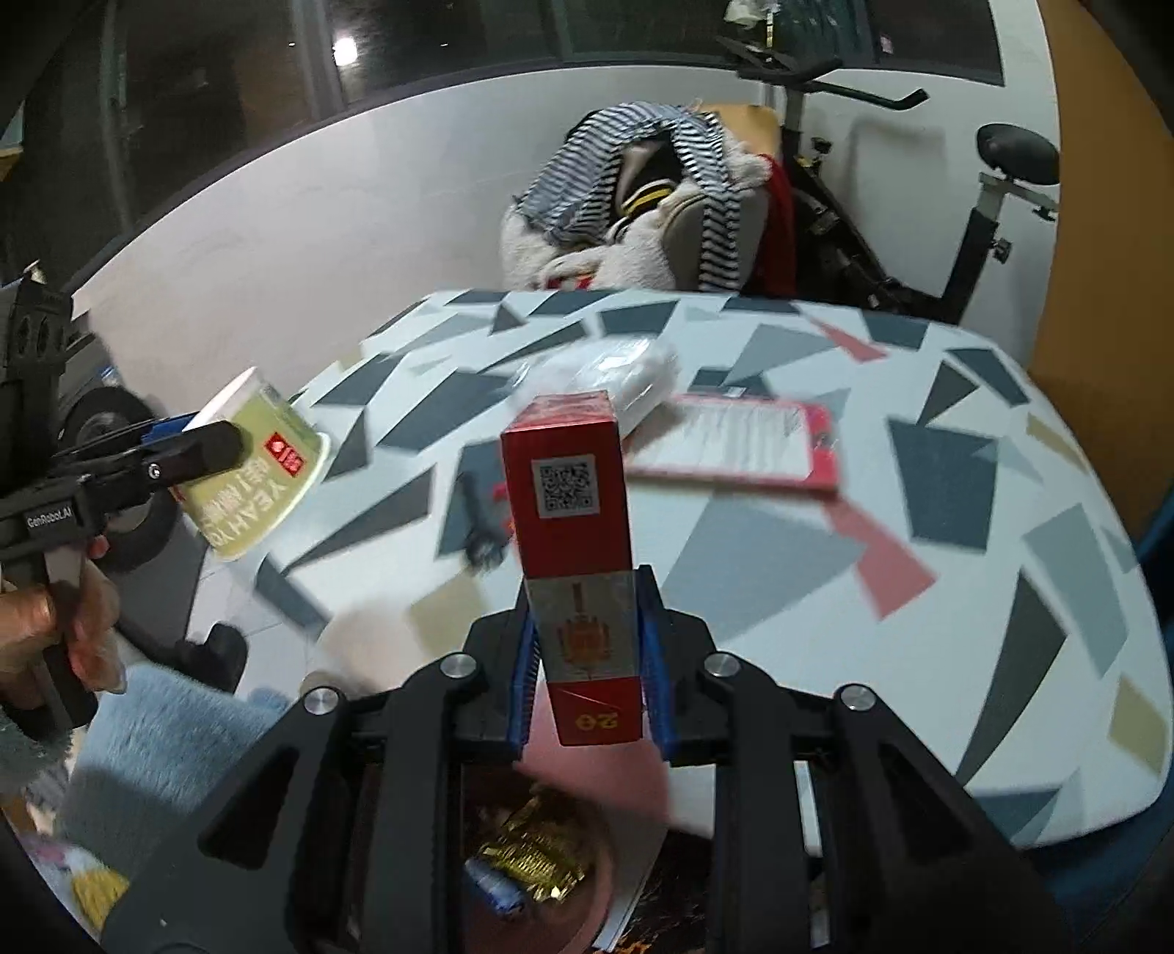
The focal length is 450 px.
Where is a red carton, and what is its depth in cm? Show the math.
Pixel: (560, 452)
Edges: (525, 576), (632, 562)
Size in the image = √((632 - 525)² + (576 - 562)²) = 108 px
Real size ≈ 2.2 cm
Depth = focal length × real size / size in the image = 450 × 2.2 / 108 = 9.2 cm
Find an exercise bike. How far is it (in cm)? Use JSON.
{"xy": [837, 263], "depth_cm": 94.9}
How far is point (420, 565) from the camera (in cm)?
28.5
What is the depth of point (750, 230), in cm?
76.2
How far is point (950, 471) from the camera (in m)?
0.262
